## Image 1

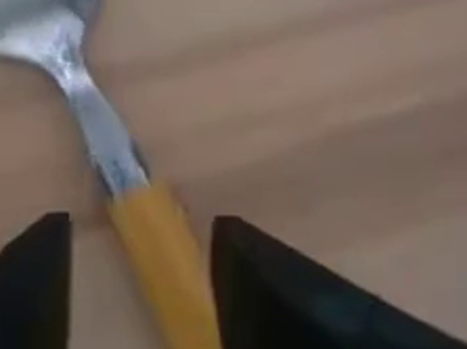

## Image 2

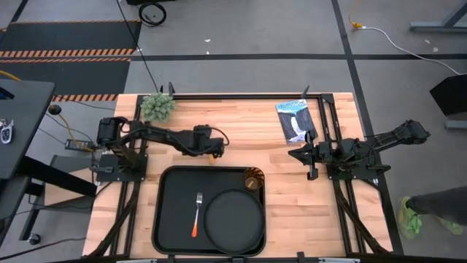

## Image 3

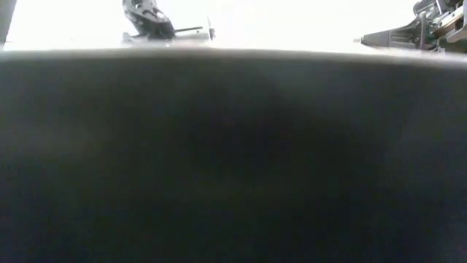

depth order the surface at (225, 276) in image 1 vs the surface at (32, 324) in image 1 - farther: the surface at (225, 276) in image 1
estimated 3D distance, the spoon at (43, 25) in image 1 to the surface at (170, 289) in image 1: 0.063 m
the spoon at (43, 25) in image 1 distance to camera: 0.143 m
